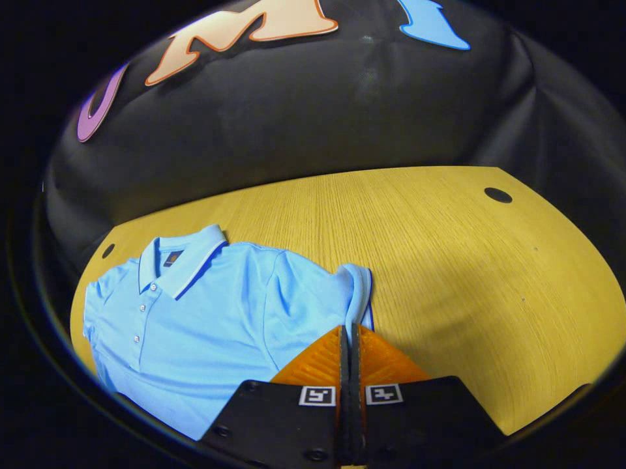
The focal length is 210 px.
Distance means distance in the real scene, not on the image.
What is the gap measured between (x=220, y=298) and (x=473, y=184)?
0.400m

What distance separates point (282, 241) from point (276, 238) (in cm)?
1.0

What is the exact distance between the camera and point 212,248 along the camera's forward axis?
0.759 feet

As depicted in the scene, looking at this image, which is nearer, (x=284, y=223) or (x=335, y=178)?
(x=284, y=223)

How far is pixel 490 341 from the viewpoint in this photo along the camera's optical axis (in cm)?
9.3

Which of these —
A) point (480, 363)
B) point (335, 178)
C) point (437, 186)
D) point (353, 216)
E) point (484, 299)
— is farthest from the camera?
point (335, 178)

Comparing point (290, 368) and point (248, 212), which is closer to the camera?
point (290, 368)

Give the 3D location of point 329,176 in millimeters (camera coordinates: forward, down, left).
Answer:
(341, -111, -26)

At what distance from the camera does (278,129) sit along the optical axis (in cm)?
30.2

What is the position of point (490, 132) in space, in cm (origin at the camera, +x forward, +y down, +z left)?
(29.6, -28.4, -39.5)

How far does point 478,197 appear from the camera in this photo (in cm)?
23.2

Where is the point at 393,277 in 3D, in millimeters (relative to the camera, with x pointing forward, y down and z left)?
(164, 42, -68)

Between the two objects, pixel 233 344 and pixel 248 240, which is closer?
pixel 233 344

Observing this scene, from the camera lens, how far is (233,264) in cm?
21.4

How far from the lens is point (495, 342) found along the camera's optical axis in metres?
0.090

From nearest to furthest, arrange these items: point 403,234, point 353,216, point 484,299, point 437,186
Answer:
point 484,299 → point 403,234 → point 353,216 → point 437,186

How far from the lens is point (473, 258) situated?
0.156 meters

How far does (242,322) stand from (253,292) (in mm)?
35

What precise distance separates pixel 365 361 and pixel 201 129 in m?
0.410

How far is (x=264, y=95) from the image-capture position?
257mm

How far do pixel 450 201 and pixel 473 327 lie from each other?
0.644 feet

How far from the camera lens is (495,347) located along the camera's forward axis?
87 mm

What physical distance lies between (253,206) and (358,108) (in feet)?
0.802
